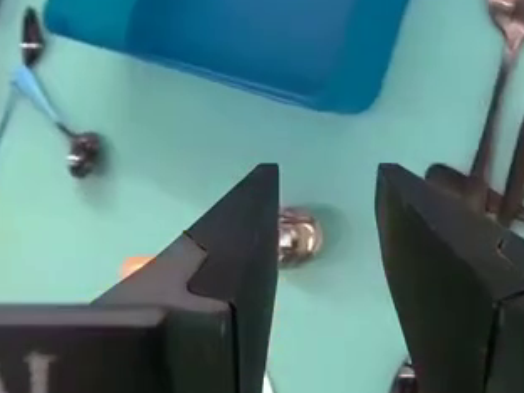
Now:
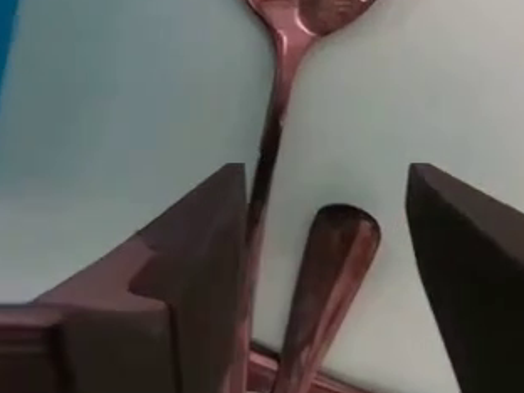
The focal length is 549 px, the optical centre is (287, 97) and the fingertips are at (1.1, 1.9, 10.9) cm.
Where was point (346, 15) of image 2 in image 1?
out of view
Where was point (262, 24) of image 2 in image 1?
[496, 23]
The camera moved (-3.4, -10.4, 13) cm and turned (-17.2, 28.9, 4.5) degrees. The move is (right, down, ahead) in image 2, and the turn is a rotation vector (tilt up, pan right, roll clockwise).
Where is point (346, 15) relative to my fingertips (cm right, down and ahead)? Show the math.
Same point in image 1: out of view, so can't triangulate
Depth by eye ≈ 12.4 cm
Right of the camera = (x − centre x) × depth / focal length = (346 − 287) × 12.4 / 549 = 1.3 cm
Down from the camera = (y − centre y) × depth / focal length = (15 − 97) × 12.4 / 549 = -1.9 cm
Offset = (right, down, depth) − fingertips = (1.3, -1.9, 12.4) − (1.1, 1.9, 10.9) = (0.2, -3.8, 1.5) cm
Would closing now pinch that exact spot? no
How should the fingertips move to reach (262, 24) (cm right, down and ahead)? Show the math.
Same point in image 1: (496, 23)
Lens distortion: small
Without the rotation = (496, 23) rotated by (17.2, -28.9, -4.5) degrees = (199, -157)
Disparity in y = -157 − 24 = -181 px
Pixels from centre = -157 − 97 = -254 px
Depth = (focal length × move down − pixels from centre × move ahead) / disparity = (549 × (-10.4) − (-254) × 13) / (-181) = (-5709.6 − (-3302)) / (-181) = -2407.6 / (-181) = 13.3 cm
Right of the camera = (x − centre x) × depth / focal length = (262 − 287) × 13.3 / 549 = -0.6 cm
Down from the camera = (y − centre y) × depth / focal length = (24 − 97) × 13.3 / 549 = -1.8 cm
Offset = (right, down, depth) − fingertips = (-0.6, -1.8, 13.3) − (1.1, 1.9, 10.9) = (-1.7, -3.7, 2.4) cm
Would closing now pinch that exact spot? no
